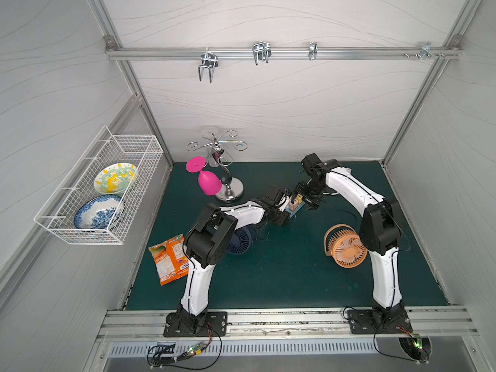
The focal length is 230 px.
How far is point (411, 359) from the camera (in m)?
0.693
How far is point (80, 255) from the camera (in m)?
0.686
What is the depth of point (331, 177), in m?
0.685
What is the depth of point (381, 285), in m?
0.630
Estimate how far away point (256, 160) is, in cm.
123.9
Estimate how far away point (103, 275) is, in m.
0.769
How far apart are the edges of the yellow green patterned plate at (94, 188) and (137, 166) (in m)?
0.126
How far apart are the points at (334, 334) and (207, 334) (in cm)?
41.0
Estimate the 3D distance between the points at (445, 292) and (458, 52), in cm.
88.0
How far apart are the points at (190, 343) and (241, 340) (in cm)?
16.1
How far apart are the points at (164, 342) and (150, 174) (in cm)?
54.9
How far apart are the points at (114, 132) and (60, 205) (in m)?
0.308
